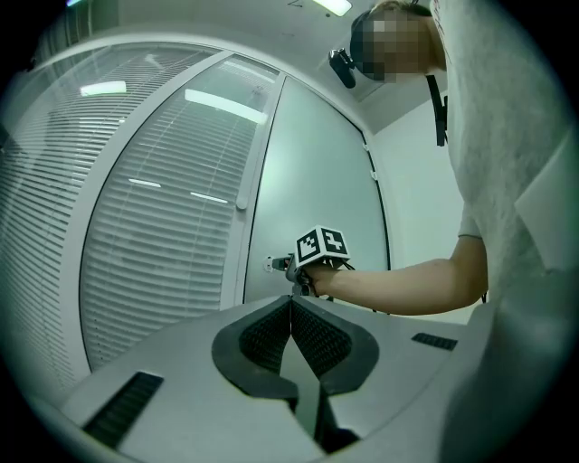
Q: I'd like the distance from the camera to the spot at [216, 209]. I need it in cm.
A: 34.2 cm.
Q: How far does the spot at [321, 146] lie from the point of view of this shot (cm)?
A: 63.7 cm.
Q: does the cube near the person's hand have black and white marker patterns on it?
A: yes, the cube has black and white marker patterns on its faces.
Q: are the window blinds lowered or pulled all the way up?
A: lowered
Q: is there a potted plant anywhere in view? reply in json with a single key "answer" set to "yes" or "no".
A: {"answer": "no"}
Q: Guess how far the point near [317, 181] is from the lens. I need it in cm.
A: 55.8 cm.
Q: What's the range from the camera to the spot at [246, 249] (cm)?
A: 35.3 cm.
